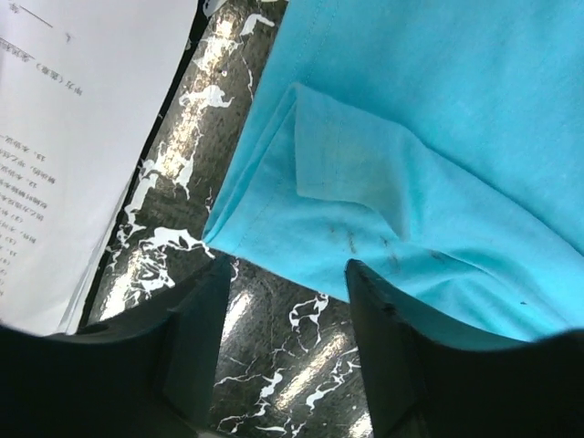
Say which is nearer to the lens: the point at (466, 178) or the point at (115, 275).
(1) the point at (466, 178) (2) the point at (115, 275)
1

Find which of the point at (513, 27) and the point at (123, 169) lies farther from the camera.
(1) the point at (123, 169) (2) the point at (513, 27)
1

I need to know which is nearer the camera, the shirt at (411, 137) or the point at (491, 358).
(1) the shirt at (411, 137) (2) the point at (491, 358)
2

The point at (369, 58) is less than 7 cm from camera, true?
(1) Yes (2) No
2

